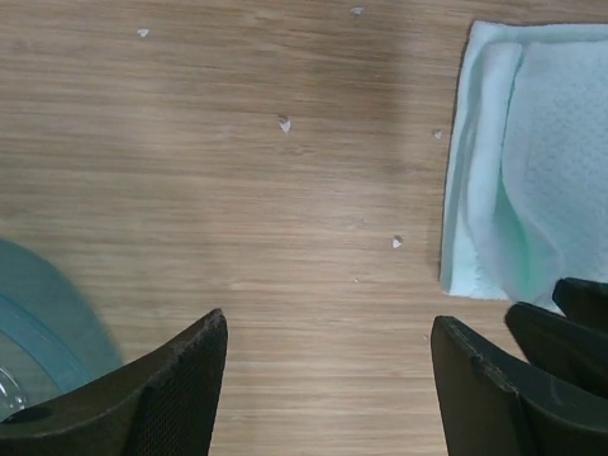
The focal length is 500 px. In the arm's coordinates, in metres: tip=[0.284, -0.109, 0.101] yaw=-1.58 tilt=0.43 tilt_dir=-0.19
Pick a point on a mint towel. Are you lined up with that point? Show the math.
Mint towel: at (601, 139)
Going straight down, the gripper lands at: (318, 215)
Offset right in the picture ~ 0.119 m
Offset up in the picture ~ 0.038 m
Picture right, in the arm's axes = (cos(yaw), sin(yaw)) = (cos(-1.58), sin(-1.58)) = (-0.009, -1.000)
Picture up, in the arm's axes = (-sin(yaw), cos(yaw)) = (1.000, -0.009)
Move = offset right * picture right + offset up * picture up = 0.119 * (-0.009, -1.000) + 0.038 * (1.000, -0.009) = (0.037, -0.119) m
New position = tip + move = (0.284, -0.109) + (0.037, -0.119) = (0.321, -0.228) m
Length of the move = sqrt(0.037**2 + (-0.119)**2) = 0.125 m
Lined up (within 0.02 m)? 0.125 >= 0.02, so no
